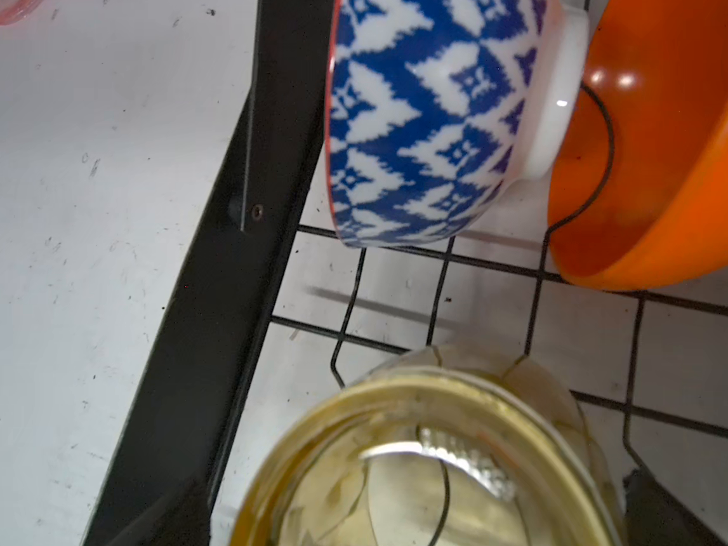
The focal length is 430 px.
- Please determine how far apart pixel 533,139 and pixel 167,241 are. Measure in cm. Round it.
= 19
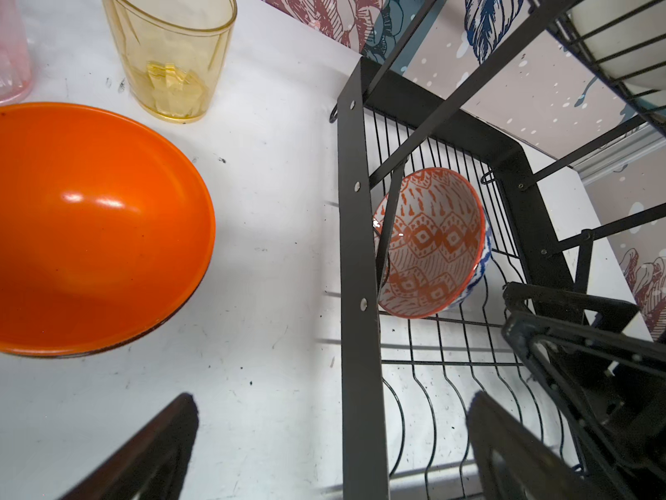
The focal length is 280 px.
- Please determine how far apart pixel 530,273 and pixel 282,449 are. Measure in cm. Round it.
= 35
